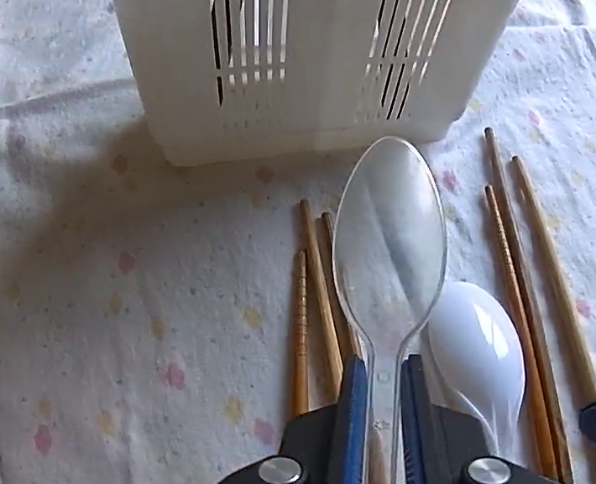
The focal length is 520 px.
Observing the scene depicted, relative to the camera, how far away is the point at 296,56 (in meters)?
0.167

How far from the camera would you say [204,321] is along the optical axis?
7.63 inches

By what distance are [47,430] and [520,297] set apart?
0.198 meters

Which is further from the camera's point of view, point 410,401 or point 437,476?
point 410,401

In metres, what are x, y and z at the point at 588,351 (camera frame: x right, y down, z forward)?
(0.119, 0.046, 0.186)

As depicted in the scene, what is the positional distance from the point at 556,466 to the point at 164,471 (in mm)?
147

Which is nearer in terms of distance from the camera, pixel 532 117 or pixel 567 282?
pixel 567 282

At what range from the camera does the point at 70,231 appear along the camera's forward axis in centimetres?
20.7

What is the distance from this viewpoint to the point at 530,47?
258mm

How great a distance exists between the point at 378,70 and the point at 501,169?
0.084 meters

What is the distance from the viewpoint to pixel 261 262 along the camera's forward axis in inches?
8.01

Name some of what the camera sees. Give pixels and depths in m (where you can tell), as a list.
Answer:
- clear plastic spoon [389, 234]
- white flowered cloth [7, 283]: 0.196 m

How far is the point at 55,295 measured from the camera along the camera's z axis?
19.4 centimetres

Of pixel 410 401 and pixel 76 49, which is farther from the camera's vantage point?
pixel 76 49

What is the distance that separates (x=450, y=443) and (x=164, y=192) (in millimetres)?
166

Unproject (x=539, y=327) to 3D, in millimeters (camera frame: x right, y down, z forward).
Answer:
(98, 35, 193)

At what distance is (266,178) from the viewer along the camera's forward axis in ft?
0.718

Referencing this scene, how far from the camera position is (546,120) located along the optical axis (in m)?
0.243
